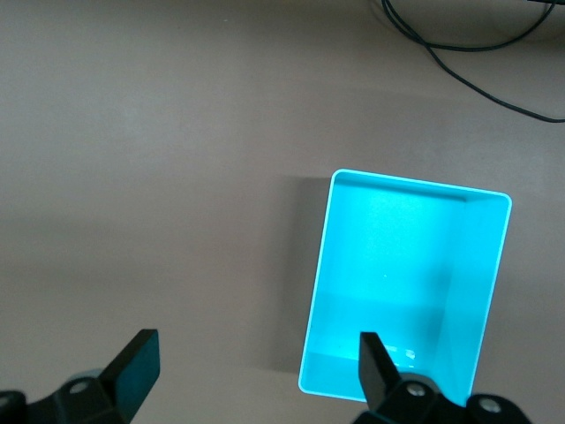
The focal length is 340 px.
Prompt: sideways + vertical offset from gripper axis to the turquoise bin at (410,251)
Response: right: 216 millimeters, down: 45 millimeters

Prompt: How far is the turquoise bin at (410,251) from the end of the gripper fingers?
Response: about 437 millimeters

